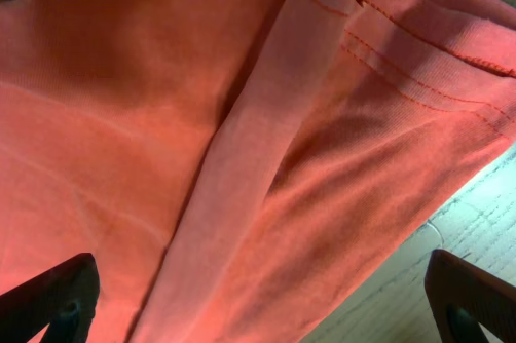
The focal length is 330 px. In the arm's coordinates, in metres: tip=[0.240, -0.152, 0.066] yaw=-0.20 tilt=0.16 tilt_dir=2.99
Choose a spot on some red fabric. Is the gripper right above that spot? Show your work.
Red fabric: pixel (215, 127)
Where the gripper would land: (285, 163)
Error right in the picture ≈ -0.034 m
Error up in the picture ≈ 0.017 m
Picture right, in the arm's axes = (cos(yaw), sin(yaw)) = (cos(-0.20), sin(-0.20)) = (0.980, -0.199)
Picture up, in the arm's axes = (-sin(yaw), cos(yaw)) = (0.199, 0.980)
Move = error right × picture right + error up × picture up = -0.034 × (0.980, -0.199) + 0.017 × (0.199, 0.980) = (-0.030, 0.023) m
New position = tip + move = (0.240, -0.152) + (-0.030, 0.023) = (0.210, -0.129) m
Distance to move = √((-0.030)² + 0.023²) = 0.038 m
Lined up (within 0.02 m)? 0.038 ≥ 0.02, so no
